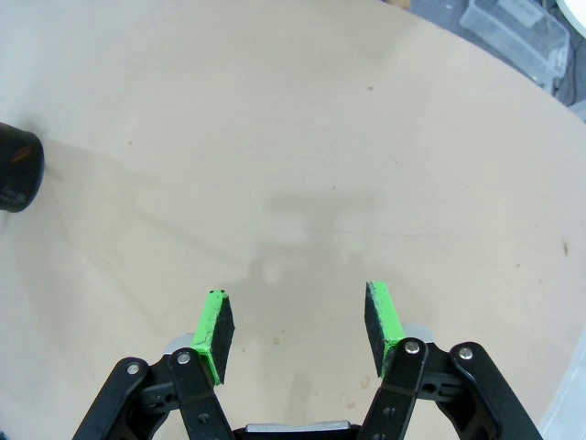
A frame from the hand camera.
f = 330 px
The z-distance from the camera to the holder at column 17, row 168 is 20.8 centimeters.
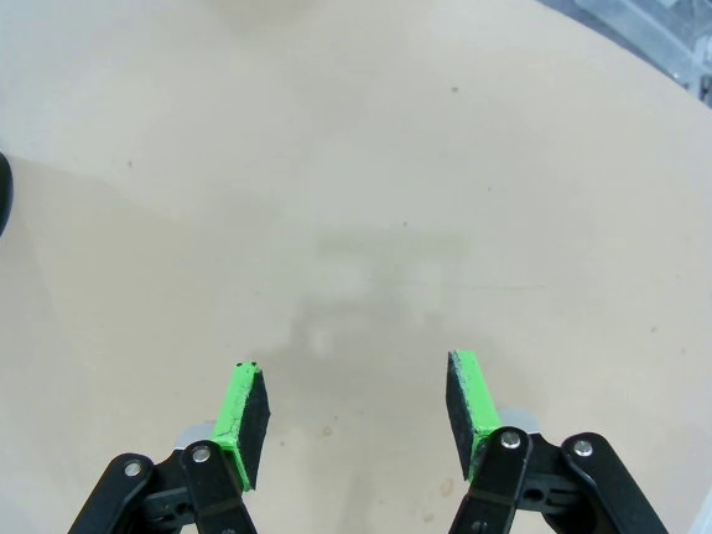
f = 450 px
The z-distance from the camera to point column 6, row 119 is 23.9 centimeters.
